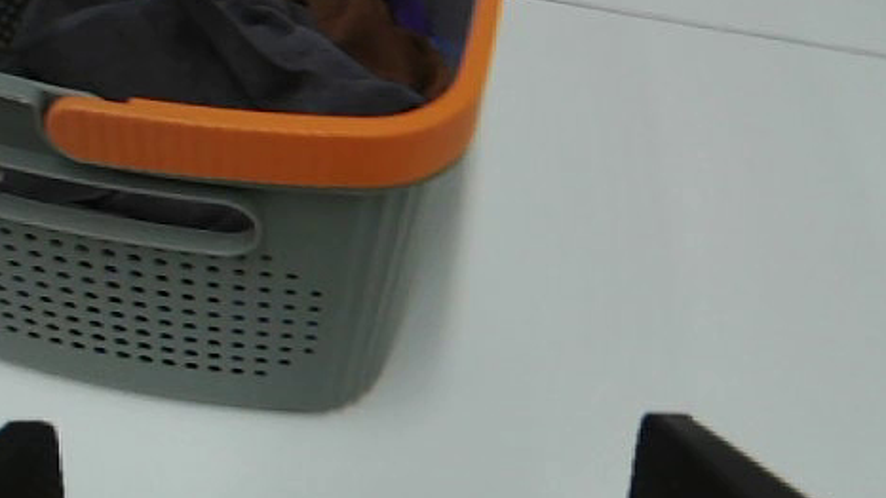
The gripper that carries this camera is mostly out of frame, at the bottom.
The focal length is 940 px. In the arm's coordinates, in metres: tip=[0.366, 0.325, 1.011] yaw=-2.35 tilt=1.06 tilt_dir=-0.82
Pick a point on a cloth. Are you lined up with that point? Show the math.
Cloth: pixel (215, 40)
Where the gripper would land if lowered vertically: below the image
Offset right in the image ≈ -0.044 m
Offset up in the image ≈ 0.306 m
Image right, in the arm's axes = (cos(yaw), sin(yaw)) = (cos(-2.35), sin(-2.35)) = (-0.703, -0.711)
Image up, in the arm's axes = (-sin(yaw), cos(yaw)) = (0.711, -0.703)
Move = offset right × image right + offset up × image up = -0.044 × (-0.703, -0.711) + 0.306 × (0.711, -0.703) = (0.248, -0.184) m
New position = tip + move = (0.366, 0.325) + (0.248, -0.184) = (0.614, 0.141) m
Length of the move = √(0.248² + (-0.184)²) = 0.309 m
Lined up (within 0.02 m)? 0.309 ≥ 0.02, so no
